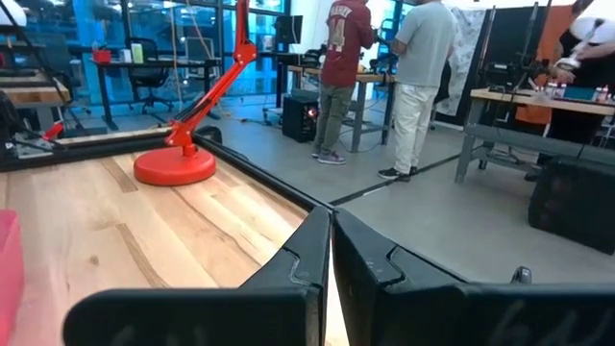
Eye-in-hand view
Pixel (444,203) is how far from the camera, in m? 2.20 m
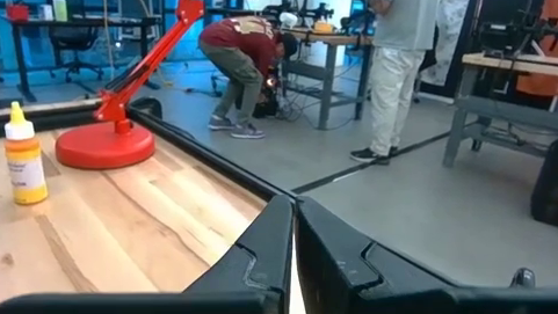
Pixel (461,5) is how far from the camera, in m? 3.56 m
